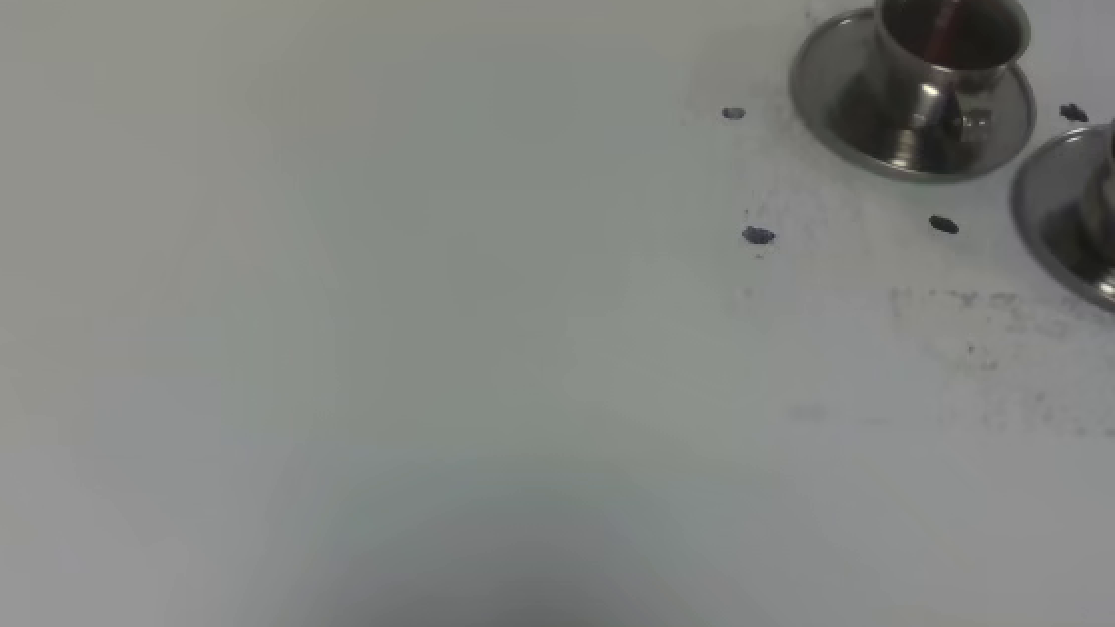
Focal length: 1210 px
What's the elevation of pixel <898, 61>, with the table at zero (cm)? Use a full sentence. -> Relative to the table, the height of pixel <898, 61> is 3 centimetres.
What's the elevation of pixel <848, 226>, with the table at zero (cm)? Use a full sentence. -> Measured up from the table, pixel <848, 226> is at 0 centimetres.
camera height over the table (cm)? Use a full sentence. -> The lens's height over the table is 33 centimetres.
